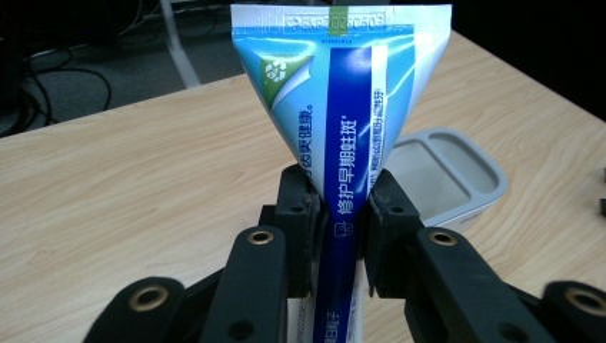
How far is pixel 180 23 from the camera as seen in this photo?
1769 mm

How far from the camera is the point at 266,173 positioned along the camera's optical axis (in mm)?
361

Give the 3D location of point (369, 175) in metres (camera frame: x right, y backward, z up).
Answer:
(0.018, -0.085, -0.001)

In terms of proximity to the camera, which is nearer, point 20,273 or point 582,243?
point 20,273

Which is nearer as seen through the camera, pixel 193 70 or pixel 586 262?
pixel 586 262

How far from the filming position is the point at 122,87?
1.388m

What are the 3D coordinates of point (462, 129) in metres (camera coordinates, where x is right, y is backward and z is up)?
(0.224, -0.436, 0.060)

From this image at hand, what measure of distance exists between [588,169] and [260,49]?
508mm

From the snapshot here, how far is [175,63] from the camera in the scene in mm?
1525

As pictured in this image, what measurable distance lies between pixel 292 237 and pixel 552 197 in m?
0.422

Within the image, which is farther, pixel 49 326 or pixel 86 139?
pixel 86 139

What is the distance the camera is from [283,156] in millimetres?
380

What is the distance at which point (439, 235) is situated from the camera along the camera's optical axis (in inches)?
2.87

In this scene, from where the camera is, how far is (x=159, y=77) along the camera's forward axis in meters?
1.451

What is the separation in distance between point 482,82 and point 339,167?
54.0 cm

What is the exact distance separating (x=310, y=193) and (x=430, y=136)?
0.203 metres

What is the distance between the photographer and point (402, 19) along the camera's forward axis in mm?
79

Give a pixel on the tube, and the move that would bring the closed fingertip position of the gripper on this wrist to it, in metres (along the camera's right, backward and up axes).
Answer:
[343, 136], offset (0.001, 0.032, 0.017)
